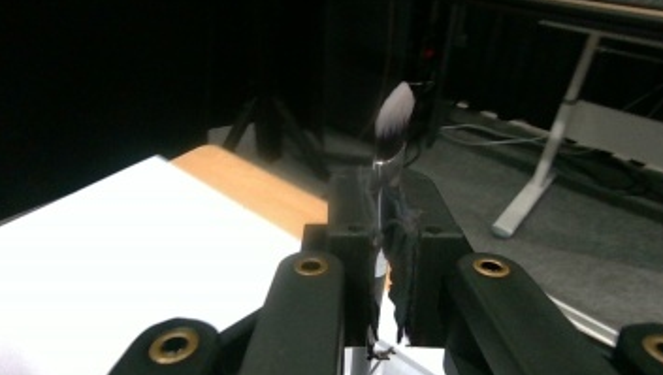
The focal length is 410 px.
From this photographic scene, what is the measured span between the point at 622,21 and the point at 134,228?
924 millimetres

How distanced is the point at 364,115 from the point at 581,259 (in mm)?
905

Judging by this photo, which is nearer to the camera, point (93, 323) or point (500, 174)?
point (93, 323)

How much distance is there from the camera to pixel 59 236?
0.487 m

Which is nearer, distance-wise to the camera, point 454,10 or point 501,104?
point 454,10

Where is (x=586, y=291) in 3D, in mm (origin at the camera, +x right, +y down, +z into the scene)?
(780, 316, 1235)

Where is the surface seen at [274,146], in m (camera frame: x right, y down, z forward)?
(-0.240, -0.174, 1.726)

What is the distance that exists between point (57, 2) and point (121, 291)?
833mm

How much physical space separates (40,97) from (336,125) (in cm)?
99.6

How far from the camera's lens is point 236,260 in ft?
1.519

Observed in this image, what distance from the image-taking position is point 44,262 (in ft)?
1.484

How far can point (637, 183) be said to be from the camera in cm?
166.9

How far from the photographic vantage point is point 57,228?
49.6 centimetres

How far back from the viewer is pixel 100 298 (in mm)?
416

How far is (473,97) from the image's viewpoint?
7.083 feet

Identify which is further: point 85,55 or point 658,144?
point 658,144

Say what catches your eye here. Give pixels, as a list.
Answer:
- slim make-up brush [396, 115]

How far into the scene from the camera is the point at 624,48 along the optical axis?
1.442 m
